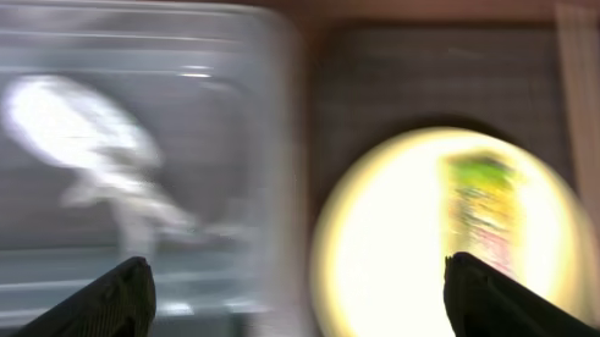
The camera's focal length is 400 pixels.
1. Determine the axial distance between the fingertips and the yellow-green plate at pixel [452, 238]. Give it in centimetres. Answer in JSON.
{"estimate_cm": 14.9}
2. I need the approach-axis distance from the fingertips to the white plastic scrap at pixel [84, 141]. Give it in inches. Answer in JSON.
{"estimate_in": 5.7}
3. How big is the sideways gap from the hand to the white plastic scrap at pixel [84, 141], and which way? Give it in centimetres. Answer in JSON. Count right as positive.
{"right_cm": -12.9}
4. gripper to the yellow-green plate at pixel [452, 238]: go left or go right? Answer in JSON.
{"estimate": "right"}
